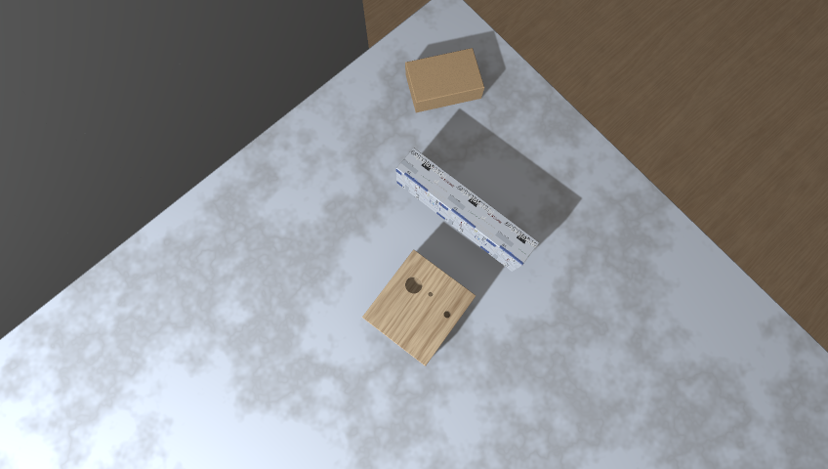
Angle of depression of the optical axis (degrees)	78 deg
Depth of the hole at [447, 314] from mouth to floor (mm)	12 millimetres
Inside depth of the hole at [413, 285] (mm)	9 millimetres
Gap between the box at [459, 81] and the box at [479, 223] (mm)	67 millimetres
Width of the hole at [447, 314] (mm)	8 millimetres
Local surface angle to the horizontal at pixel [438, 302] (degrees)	0 deg
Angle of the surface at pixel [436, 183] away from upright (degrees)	90 deg
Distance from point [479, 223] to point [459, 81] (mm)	183 millimetres
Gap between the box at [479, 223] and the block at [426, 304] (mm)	53 millimetres
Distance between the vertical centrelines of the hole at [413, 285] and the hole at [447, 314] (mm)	48 millimetres
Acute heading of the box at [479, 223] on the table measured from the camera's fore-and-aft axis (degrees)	55 deg
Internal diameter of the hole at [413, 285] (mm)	19 millimetres
